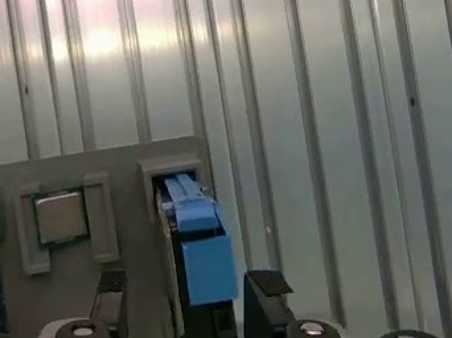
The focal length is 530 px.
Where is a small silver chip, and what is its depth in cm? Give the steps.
Pixel: (61, 221)
Endpoints: (57, 195), (64, 240)
Span in the image = √((64 - 57)² + (240 - 195)²) = 46 px
True span ≈ 3.1 cm
Depth = focal length · true span / span in the image = 530 · 3.1 / 46 = 35.7 cm
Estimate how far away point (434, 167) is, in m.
0.385
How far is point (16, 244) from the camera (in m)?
0.361
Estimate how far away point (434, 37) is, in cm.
38.9
